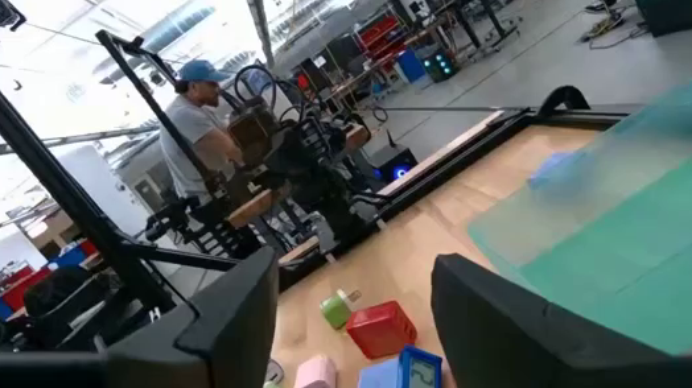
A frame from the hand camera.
Q1. In this wrist camera shot, should the red block at (379, 326) be moved to the right or to the left to line up with the gripper?
A1. left

Q2. Lateral alignment with the pink charger cube at (317, 368): which direction should the gripper move?
A2. left

